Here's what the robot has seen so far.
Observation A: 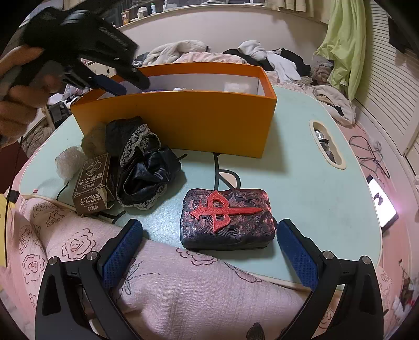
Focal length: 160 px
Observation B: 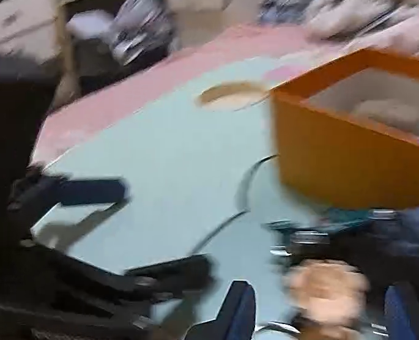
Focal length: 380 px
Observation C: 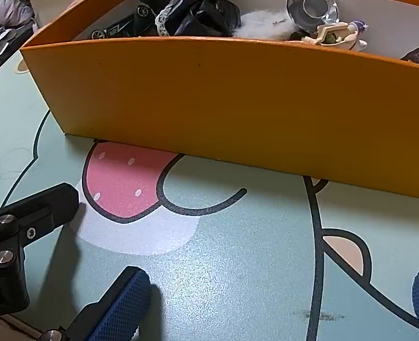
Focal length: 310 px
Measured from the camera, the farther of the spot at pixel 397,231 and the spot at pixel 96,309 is the spot at pixel 397,231.
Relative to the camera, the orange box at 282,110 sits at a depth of 4.5in.
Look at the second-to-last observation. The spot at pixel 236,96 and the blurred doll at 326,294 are 12.0in apart.
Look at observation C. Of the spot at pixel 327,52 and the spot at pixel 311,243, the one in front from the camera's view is the spot at pixel 327,52.
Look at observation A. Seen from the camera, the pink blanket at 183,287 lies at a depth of 2.5in.
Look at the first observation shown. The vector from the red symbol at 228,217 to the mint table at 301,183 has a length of 3.5in.
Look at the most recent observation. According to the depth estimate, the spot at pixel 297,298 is 4.2in from the camera.
